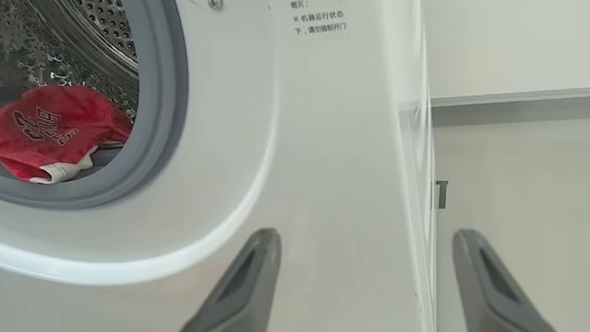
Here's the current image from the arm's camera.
Question: quick q: point x=296, y=212 farther from cam than point x=302, y=13? Reply YES or NO.
Answer: YES

Question: Depth-wise, the washing machine at x=332, y=149 or point x=551, y=97: which comes first?
Answer: the washing machine at x=332, y=149

Question: Report the point-to-point distance between point x=296, y=212 and the washing machine at x=332, y=149.
Answer: 60 mm

Question: For the log: distance between point x=302, y=13 and point x=99, y=296?
Answer: 331 mm

Question: Depth to point x=70, y=174, please.
Answer: 384 mm

